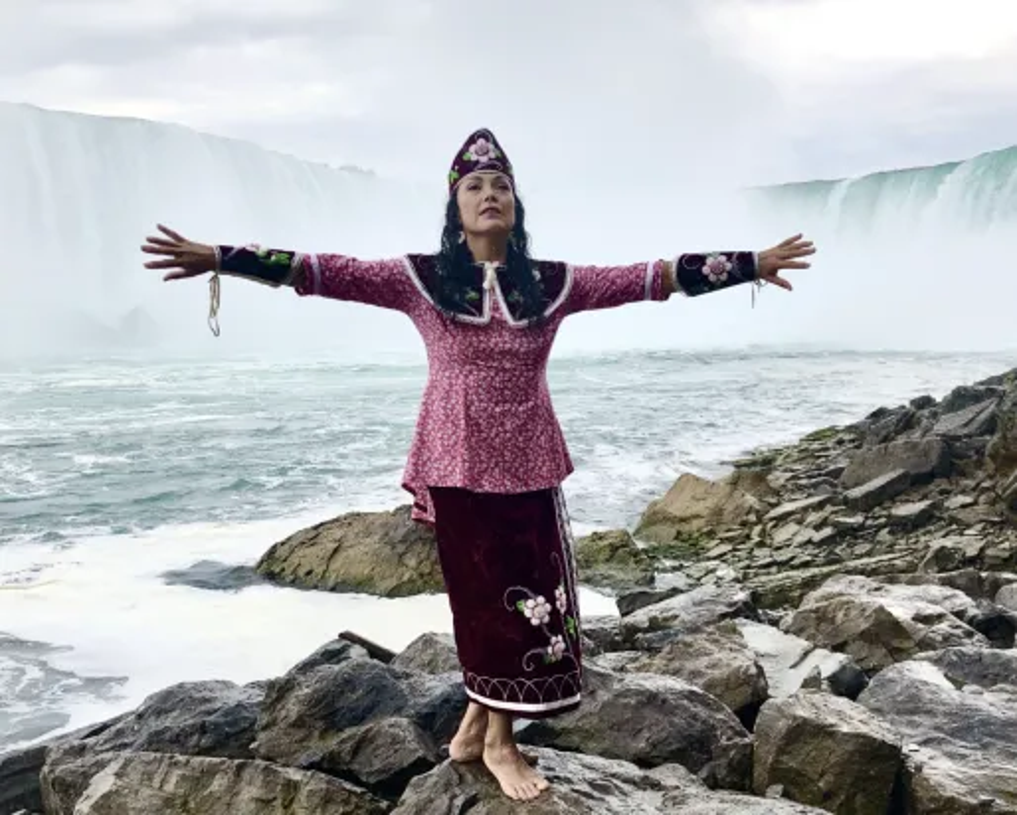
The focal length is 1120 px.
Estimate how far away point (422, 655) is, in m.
5.703
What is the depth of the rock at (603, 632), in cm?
649.6
